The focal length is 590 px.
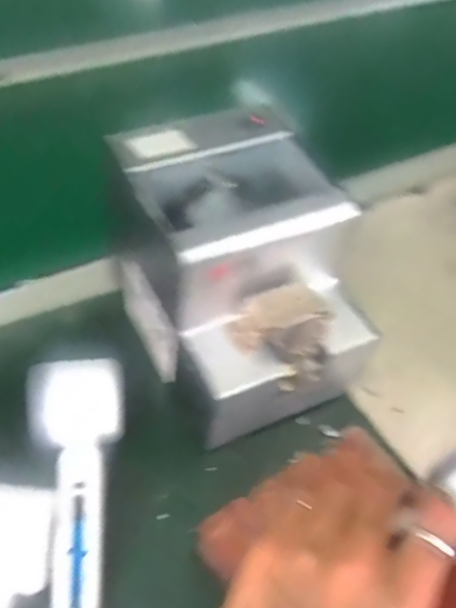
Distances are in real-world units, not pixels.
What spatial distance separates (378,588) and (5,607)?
0.653 ft

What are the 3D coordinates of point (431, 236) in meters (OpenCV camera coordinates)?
(0.196, -0.064, 0.580)

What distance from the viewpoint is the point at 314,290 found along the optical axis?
1.316ft

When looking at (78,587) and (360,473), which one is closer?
(78,587)

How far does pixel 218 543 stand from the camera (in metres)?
0.340

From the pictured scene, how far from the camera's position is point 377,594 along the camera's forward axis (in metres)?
0.253

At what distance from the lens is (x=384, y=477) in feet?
1.219

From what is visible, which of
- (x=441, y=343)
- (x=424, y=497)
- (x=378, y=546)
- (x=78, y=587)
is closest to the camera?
(x=378, y=546)

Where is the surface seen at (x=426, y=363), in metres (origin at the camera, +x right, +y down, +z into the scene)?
(0.160, 0.048, 0.479)

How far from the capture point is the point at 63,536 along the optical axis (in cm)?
33.2

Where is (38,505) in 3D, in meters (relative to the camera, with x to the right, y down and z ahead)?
(-0.113, 0.119, 0.340)

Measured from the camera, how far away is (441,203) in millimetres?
604

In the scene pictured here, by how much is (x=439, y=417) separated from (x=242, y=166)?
0.240 metres

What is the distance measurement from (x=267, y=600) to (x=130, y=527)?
0.431 feet

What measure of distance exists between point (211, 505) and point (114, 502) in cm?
6.5

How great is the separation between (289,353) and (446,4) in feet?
3.292

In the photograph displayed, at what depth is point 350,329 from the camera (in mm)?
397

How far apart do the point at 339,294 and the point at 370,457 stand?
11.2 cm

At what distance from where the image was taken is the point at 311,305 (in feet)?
1.250

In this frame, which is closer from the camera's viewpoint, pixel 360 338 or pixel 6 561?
pixel 6 561

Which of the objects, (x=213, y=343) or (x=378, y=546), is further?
(x=213, y=343)

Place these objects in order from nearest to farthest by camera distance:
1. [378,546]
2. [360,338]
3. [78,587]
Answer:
1. [378,546]
2. [78,587]
3. [360,338]

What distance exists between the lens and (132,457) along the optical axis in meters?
0.395
